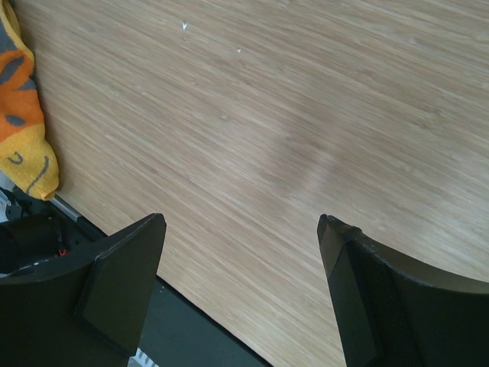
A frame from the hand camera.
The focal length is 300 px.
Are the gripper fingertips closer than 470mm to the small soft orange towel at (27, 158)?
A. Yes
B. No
A. Yes
